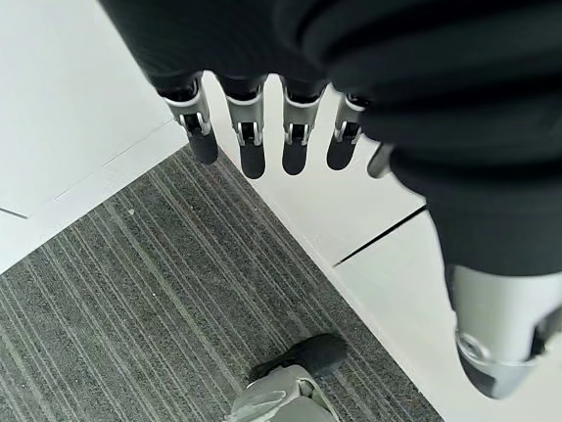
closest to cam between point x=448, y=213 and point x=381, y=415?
Point x=448, y=213.
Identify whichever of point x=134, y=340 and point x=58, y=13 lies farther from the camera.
Point x=134, y=340.
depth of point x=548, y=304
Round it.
About 7 centimetres.
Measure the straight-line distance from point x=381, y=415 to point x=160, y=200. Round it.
About 61 centimetres.
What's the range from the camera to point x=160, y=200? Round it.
About 68 centimetres.
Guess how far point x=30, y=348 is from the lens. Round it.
About 61 centimetres.
